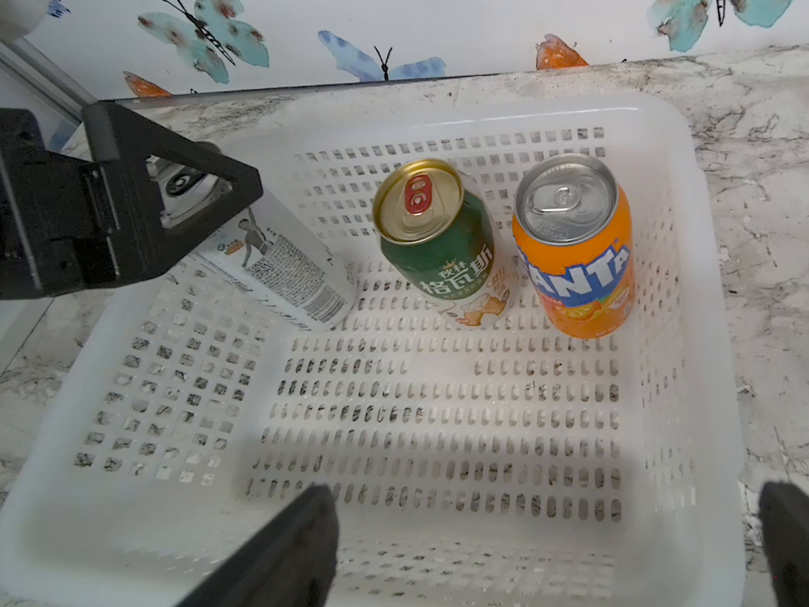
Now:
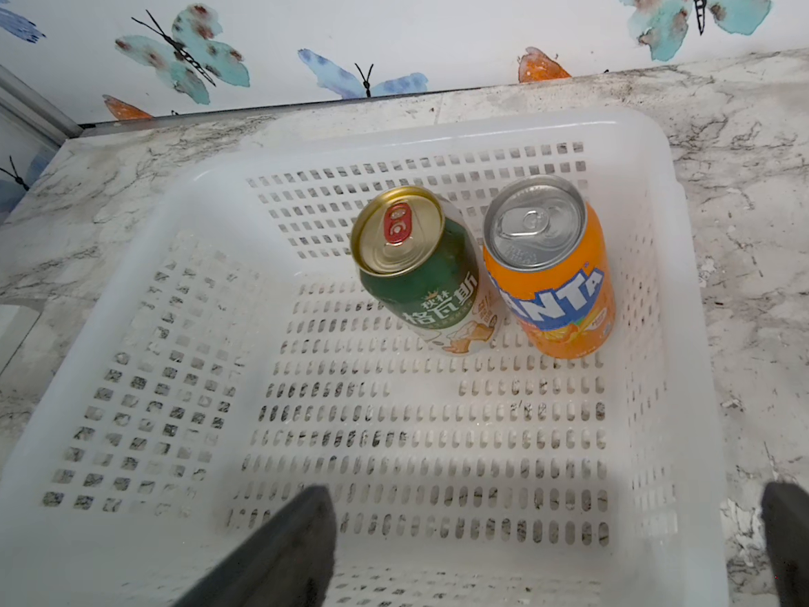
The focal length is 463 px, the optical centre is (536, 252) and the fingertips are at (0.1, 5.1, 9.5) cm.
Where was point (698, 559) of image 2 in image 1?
[714, 534]
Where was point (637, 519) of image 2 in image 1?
[650, 497]
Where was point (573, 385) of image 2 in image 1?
[588, 367]
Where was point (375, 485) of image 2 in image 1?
[392, 458]
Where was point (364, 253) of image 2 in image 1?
[385, 221]
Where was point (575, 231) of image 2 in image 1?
[605, 209]
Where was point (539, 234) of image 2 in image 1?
[571, 210]
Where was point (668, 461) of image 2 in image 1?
[682, 442]
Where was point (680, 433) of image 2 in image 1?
[698, 414]
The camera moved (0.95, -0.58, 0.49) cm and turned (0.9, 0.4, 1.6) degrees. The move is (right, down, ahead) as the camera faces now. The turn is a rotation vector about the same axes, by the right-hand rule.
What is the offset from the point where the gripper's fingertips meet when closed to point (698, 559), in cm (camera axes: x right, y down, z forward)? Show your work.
Same point in image 1: (714, 534)
Lens distortion: small
With the camera's turn undone = (714, 534) rotated by (-0.9, -0.4, -1.6) degrees = (720, 538)
Disparity in x = 720 - 698 = 22 px
Pixels from centre = 720 - 536 = 184 px
Depth = (focal length * move right - pixels from centre * move ahead) / disparity = (463 * 0.95 - 184 * 0.49) / 22 = (439.85 - 90.16) / 22 = 349.69 / 22 = 15.9 cm
Right of the camera ≈ 5.5 cm
Down from the camera ≈ 9.8 cm
From the fingertips = (right, down, depth) - fingertips = (5.5, 9.8, 15.9) - (0.1, 5.1, 9.5) = (5.4, 4.7, 6.4) cm
Between the fingers? no
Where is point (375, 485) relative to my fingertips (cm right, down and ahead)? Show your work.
Same point in image 1: (392, 458)
Lens distortion: small
With the camera's turn undone = (392, 458) rotated by (-0.9, -0.4, -1.6) degrees = (393, 471)
Disparity in x = 393 - 375 = 18 px
Pixels from centre = 393 - 536 = -143 px
Depth = (focal length * move right - pixels from centre * move ahead) / disparity = (463 * 0.95 - (-143) * 0.49) / 18 = (439.85 - (-70.07)) / 18 = 509.92 / 18 = 28.3 cm
Right of the camera ≈ -9.9 cm
Down from the camera ≈ 13.3 cm
From the fingertips = (right, down, depth) - fingertips = (-9.9, 13.3, 28.3) - (0.1, 5.1, 9.5) = (-10.0, 8.2, 18.8) cm
Between the fingers? no
